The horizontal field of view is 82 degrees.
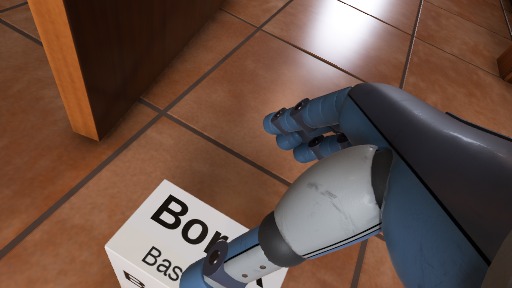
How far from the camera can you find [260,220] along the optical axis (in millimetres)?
351

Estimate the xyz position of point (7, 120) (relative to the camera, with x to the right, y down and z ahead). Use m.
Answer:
(-0.295, -0.028, 0.351)

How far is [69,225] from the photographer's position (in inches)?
11.69

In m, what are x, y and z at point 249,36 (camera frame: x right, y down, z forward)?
(-0.013, -0.217, 0.595)

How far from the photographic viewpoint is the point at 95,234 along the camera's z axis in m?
0.298

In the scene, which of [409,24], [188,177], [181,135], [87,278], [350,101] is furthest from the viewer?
[409,24]

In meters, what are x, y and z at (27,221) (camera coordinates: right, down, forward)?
(-0.224, 0.076, 0.290)

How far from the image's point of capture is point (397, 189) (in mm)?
67

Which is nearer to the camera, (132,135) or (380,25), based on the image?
(132,135)

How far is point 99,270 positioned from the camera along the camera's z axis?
27.9 cm

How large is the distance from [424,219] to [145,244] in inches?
6.85

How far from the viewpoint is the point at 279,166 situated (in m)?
0.408

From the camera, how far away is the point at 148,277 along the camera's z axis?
0.182 m

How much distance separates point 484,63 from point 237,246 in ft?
3.153

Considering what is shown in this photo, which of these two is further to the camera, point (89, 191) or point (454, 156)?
point (89, 191)

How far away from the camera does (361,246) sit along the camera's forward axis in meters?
0.364

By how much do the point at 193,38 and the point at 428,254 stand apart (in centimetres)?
55.1

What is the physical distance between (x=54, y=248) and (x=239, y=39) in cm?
45.3

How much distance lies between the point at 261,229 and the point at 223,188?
0.273 meters

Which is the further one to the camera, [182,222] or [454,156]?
[182,222]

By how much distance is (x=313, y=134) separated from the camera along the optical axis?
176mm

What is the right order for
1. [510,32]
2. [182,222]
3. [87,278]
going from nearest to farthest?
[182,222] → [87,278] → [510,32]

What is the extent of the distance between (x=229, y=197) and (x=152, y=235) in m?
0.170
